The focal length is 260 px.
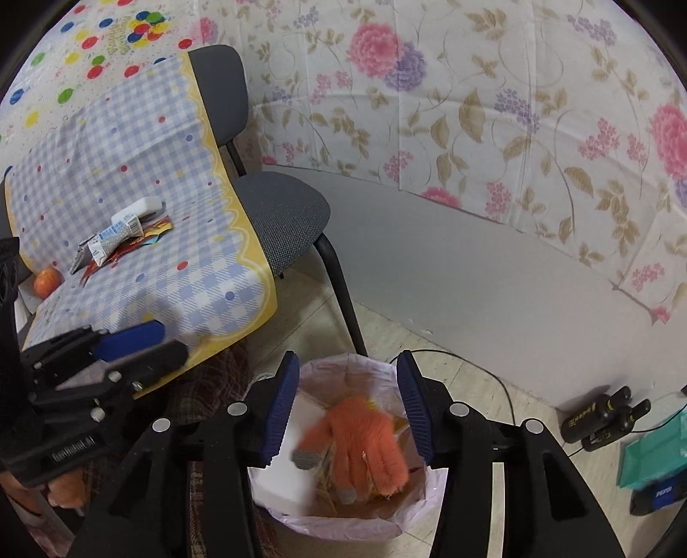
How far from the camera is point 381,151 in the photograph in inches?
17.28

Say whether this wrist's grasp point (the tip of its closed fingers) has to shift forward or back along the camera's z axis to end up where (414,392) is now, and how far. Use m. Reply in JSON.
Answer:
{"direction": "back", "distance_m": 0.040}

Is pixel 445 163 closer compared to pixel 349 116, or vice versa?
pixel 445 163

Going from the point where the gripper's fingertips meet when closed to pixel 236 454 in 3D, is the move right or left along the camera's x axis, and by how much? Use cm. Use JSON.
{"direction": "left", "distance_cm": 3.1}

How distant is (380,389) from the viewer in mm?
391

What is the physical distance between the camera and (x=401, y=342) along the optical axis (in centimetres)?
71.5

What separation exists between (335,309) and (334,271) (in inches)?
18.88

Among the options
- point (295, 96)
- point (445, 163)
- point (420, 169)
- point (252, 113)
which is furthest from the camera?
point (252, 113)

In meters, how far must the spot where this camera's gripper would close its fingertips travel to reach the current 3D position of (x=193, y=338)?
0.20

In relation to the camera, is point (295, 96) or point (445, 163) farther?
point (295, 96)

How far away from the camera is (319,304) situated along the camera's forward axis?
0.84 meters

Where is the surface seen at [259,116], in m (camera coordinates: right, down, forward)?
(-0.235, -0.472, 0.567)

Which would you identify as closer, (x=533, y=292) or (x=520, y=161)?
(x=520, y=161)

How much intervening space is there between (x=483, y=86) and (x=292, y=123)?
0.43 m

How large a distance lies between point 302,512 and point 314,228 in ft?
1.18

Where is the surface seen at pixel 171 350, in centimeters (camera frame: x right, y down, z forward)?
(-9.8, 3.3, 12.1)

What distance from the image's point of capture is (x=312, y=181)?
611 mm

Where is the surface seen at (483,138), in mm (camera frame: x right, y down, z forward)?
(203, -228, 304)

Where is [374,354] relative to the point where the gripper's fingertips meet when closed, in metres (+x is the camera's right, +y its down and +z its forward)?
(0.074, 0.131, 0.570)

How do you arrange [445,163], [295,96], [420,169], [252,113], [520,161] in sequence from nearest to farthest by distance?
1. [520,161]
2. [445,163]
3. [420,169]
4. [295,96]
5. [252,113]

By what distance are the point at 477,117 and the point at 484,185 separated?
111 mm

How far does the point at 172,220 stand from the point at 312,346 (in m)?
0.50

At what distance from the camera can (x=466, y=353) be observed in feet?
2.06

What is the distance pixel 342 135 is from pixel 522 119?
0.34 metres

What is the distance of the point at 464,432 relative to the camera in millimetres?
62

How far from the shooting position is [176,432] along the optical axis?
0.204ft

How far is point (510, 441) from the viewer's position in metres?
0.06
